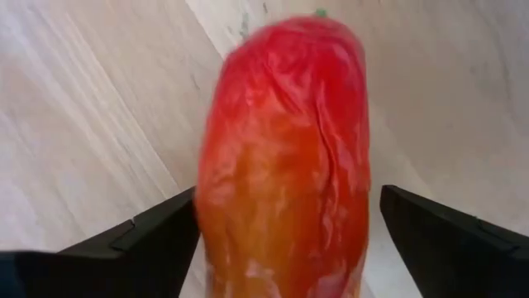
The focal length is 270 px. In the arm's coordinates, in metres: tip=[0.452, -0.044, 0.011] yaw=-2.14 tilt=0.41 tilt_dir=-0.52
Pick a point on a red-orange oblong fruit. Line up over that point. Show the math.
Red-orange oblong fruit: at (283, 185)
Going straight down, the gripper lands at: (292, 195)
Gap right in the image: about -0.005 m
Gap up in the image: about 0.008 m
Image right, in the arm's axes = (cos(yaw), sin(yaw)) = (cos(-2.14), sin(-2.14)) = (-0.539, -0.842)
Image up, in the arm's axes = (-sin(yaw), cos(yaw)) = (0.842, -0.539)
Move = gap right * image right + gap up * image up = -0.005 * (-0.539, -0.842) + 0.008 * (0.842, -0.539) = (0.009, 0.000) m
New position = tip + move = (0.452, -0.044) + (0.009, 0.000) = (0.461, -0.044) m
Distance to move = sqrt(0.009^2 + 0.000^2) = 0.009 m
Already lined up (within 0.02 m)? 0.009 < 0.02, so yes
